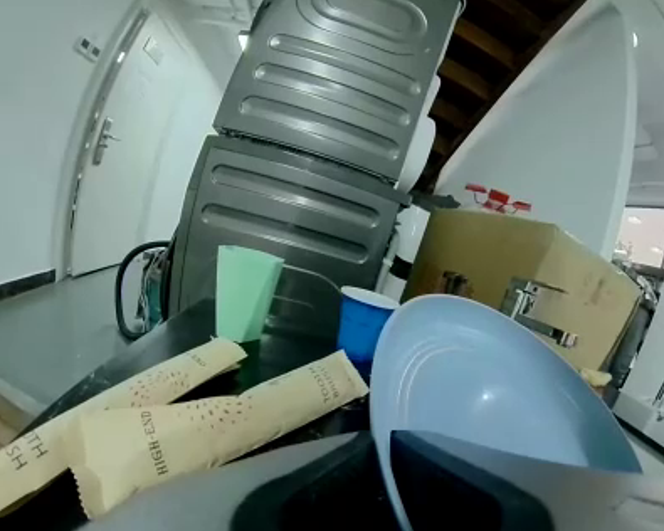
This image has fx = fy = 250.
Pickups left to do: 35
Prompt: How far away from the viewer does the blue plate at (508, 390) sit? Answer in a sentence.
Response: The blue plate at (508, 390) lies at roughly 15.7 cm from the camera.

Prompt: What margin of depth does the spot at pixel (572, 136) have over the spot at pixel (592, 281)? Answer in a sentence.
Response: How much farther the spot at pixel (572, 136) is than the spot at pixel (592, 281) from the camera: 45.8 cm.

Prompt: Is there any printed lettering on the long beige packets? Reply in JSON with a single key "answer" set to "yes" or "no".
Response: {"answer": "yes"}

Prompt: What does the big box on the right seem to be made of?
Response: Brown cardboard

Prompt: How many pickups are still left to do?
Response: 35 pickups

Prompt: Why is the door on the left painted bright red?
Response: It's actually white, not red.

